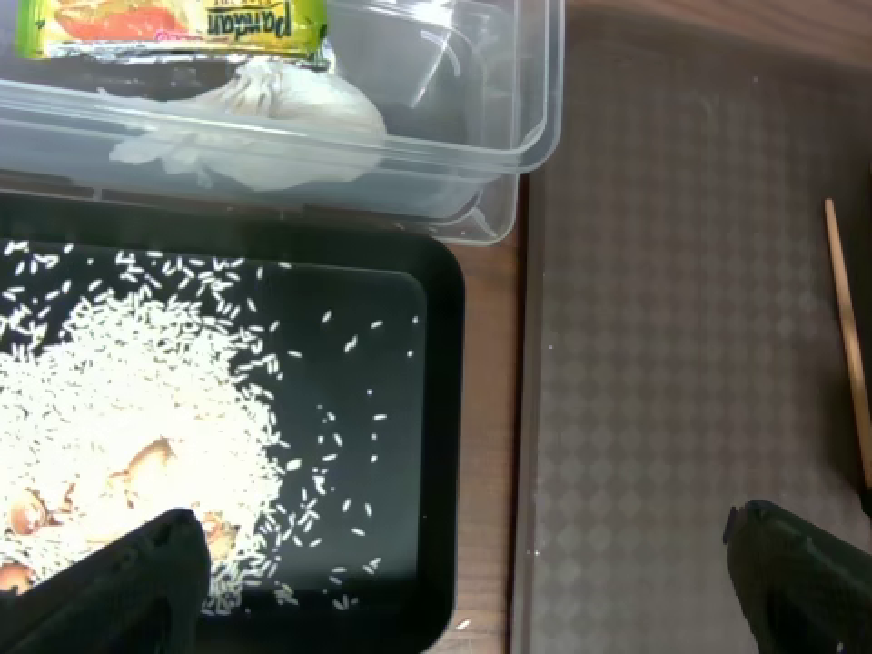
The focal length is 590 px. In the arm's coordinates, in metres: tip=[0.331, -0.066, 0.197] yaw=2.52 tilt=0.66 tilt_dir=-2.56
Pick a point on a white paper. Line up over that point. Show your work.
White paper: at (269, 126)
Spot straight below the gripper: (347, 457)
Error right in the image ≈ -0.040 m
Error up in the image ≈ 0.121 m
Image right, in the arm's axes = (cos(yaw), sin(yaw)) = (cos(2.52), sin(2.52)) = (-0.813, 0.582)
Image up, in the arm's axes = (-sin(yaw), cos(yaw)) = (-0.582, -0.813)
Move = error right × image right + error up × image up = -0.040 × (-0.813, 0.582) + 0.121 × (-0.582, -0.813) = (-0.038, -0.122) m
New position = tip + move = (0.331, -0.066) + (-0.038, -0.122) = (0.293, -0.188) m
Distance to move = √((-0.038)² + (-0.122)²) = 0.128 m
Lined up to begin with (within 0.02 m)? 0.128 ≥ 0.02, so no
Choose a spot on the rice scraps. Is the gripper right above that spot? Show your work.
Rice scraps: at (93, 418)
Spot straight below the gripper: (347, 457)
Error right in the image ≈ -0.114 m
Error up in the image ≈ 0.018 m
Image right, in the arm's axes = (cos(yaw), sin(yaw)) = (cos(2.52), sin(2.52)) = (-0.813, 0.582)
Image up, in the arm's axes = (-sin(yaw), cos(yaw)) = (-0.582, -0.813)
Move = error right × image right + error up × image up = -0.114 × (-0.813, 0.582) + 0.018 × (-0.582, -0.813) = (0.082, -0.081) m
New position = tip + move = (0.331, -0.066) + (0.082, -0.081) = (0.413, -0.147) m
Distance to move = √(0.082² + (-0.081)²) = 0.115 m
Lined up (within 0.02 m)? 0.115 ≥ 0.02, so no
